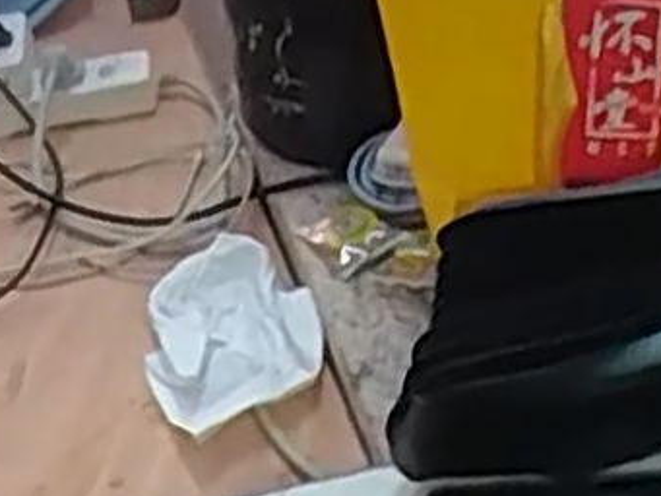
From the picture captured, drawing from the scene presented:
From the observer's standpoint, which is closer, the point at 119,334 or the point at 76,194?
the point at 119,334

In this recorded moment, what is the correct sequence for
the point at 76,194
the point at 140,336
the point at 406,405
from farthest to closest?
1. the point at 76,194
2. the point at 140,336
3. the point at 406,405

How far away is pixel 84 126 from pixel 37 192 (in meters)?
0.095

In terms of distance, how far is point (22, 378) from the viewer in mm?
832

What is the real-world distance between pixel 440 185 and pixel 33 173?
1.112 ft

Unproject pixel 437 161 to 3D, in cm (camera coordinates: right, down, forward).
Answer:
(5.7, -4.6, 76.9)

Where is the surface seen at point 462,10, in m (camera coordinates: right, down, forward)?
(0.064, -0.116, 0.701)

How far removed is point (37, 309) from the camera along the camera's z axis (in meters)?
0.880

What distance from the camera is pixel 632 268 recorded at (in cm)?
64.8

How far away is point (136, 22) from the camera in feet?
3.789

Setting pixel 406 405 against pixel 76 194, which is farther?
pixel 76 194

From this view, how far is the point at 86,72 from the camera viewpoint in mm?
1053

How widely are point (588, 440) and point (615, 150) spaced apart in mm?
169

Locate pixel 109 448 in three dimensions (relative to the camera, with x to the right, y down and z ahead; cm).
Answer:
(-12.1, 11.0, 78.4)

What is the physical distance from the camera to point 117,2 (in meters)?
1.164

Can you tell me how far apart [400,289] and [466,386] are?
0.630 feet

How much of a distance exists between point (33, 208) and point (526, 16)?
413 mm

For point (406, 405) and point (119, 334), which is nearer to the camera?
point (406, 405)

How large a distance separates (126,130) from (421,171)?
0.325m

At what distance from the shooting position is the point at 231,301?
845 millimetres

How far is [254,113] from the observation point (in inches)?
35.41

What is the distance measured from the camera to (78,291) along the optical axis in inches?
35.21

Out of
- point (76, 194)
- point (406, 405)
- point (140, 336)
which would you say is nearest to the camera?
point (406, 405)
